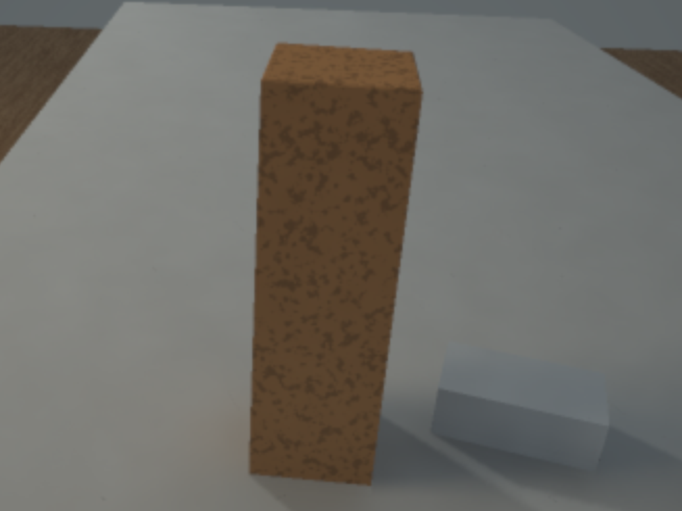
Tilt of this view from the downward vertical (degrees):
62
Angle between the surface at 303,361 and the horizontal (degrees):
90
